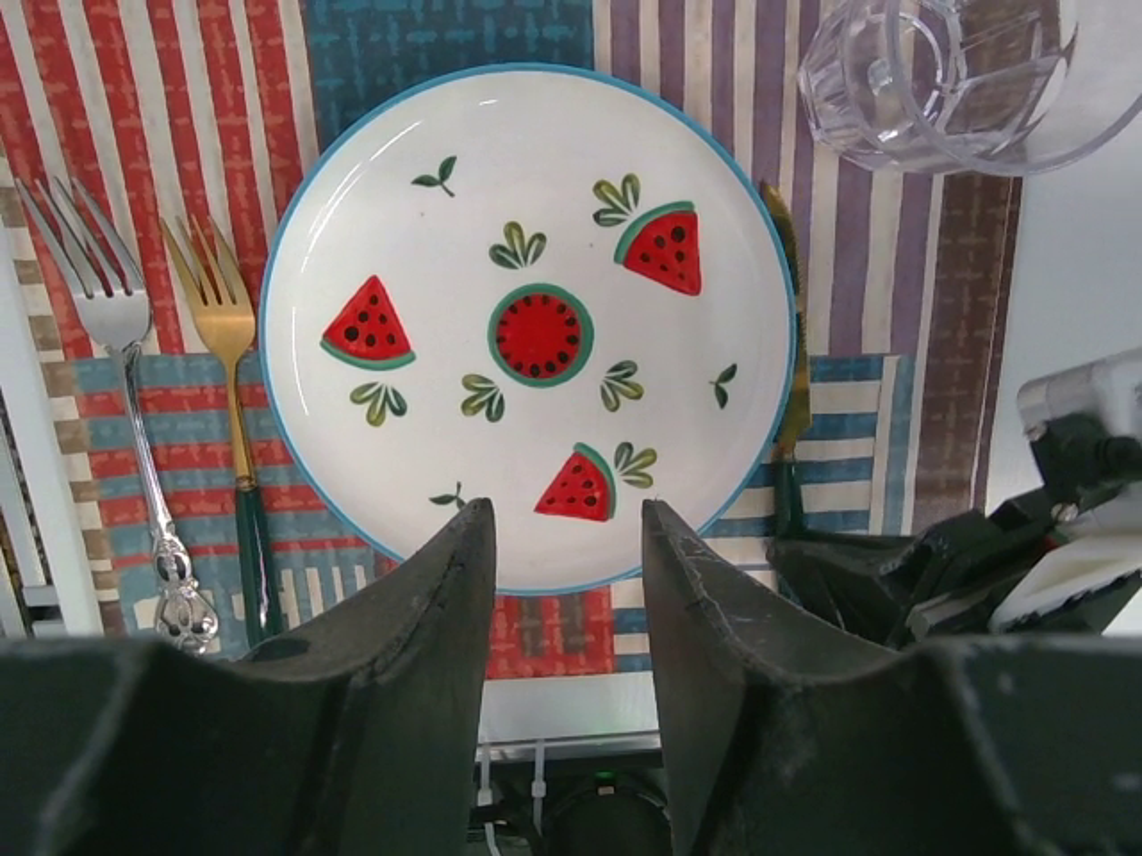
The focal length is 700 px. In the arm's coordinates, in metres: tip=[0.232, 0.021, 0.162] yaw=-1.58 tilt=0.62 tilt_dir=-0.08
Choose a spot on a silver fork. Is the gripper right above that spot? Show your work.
Silver fork: at (113, 304)
Spot straight below the gripper: (554, 388)
Offset right in the image ≈ -0.172 m
Offset up in the image ≈ 0.037 m
Image right, in the arm's axes = (cos(yaw), sin(yaw)) = (cos(-1.58), sin(-1.58)) = (-0.009, -1.000)
Image up, in the arm's axes = (-sin(yaw), cos(yaw)) = (1.000, -0.009)
Move = offset right × image right + offset up × image up = -0.172 × (-0.009, -1.000) + 0.037 × (1.000, -0.009) = (0.039, 0.172) m
New position = tip + move = (0.232, 0.021) + (0.039, 0.172) = (0.271, 0.193) m
Distance to move = √(0.039² + 0.172²) = 0.176 m
Lined up (within 0.02 m)? 0.176 ≥ 0.02, so no
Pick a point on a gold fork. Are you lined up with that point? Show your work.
Gold fork: at (220, 298)
Spot straight below the gripper: (554, 388)
Offset right in the image ≈ -0.131 m
Offset up in the image ≈ 0.038 m
Image right, in the arm's axes = (cos(yaw), sin(yaw)) = (cos(-1.58), sin(-1.58)) = (-0.009, -1.000)
Image up, in the arm's axes = (-sin(yaw), cos(yaw)) = (1.000, -0.009)
Move = offset right × image right + offset up × image up = -0.131 × (-0.009, -1.000) + 0.038 × (1.000, -0.009) = (0.039, 0.131) m
New position = tip + move = (0.232, 0.021) + (0.039, 0.131) = (0.271, 0.152) m
Distance to move = √(0.039² + 0.131²) = 0.137 m
Lined up (within 0.02 m)? 0.137 ≥ 0.02, so no
